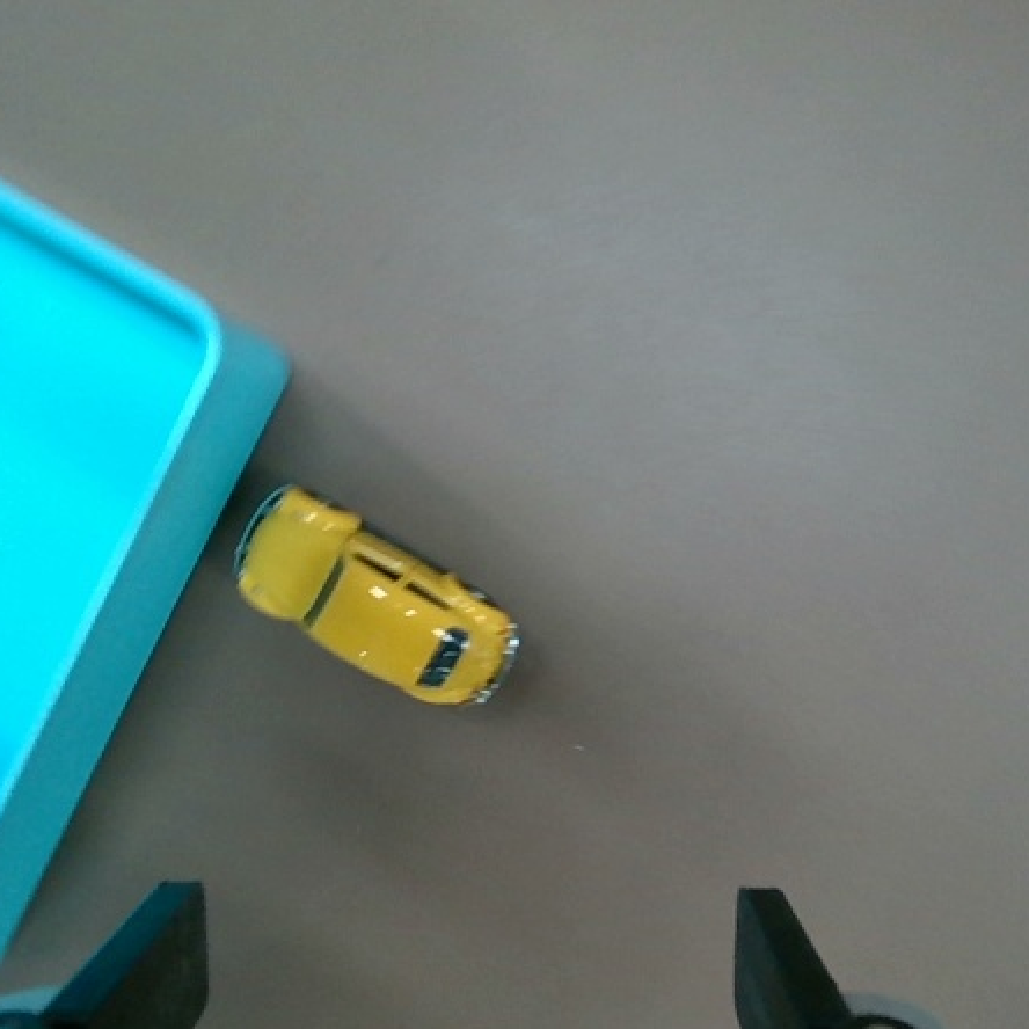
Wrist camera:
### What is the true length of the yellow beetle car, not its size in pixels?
11.2 cm

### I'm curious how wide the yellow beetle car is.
4.6 cm

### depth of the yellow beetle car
32.3 cm

